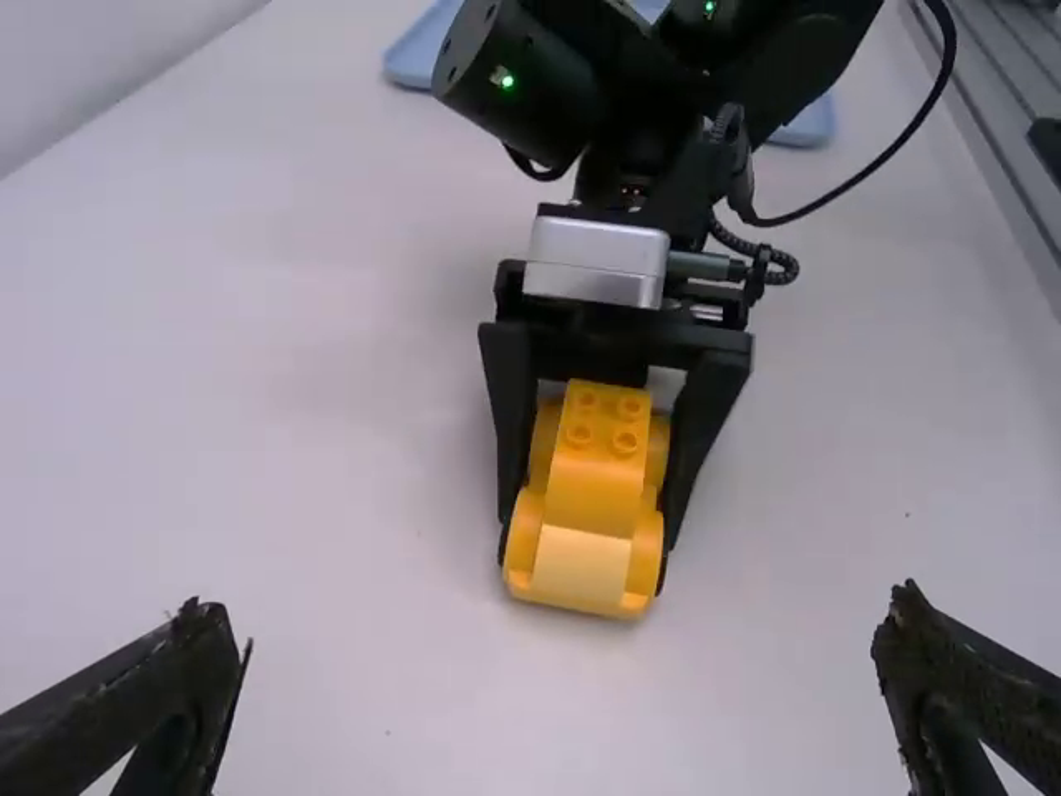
Width of the taxi please. Use mm.
Answer:
Around 50 mm across.
how long is the taxi
Use mm.
Answer:
Around 86 mm long.
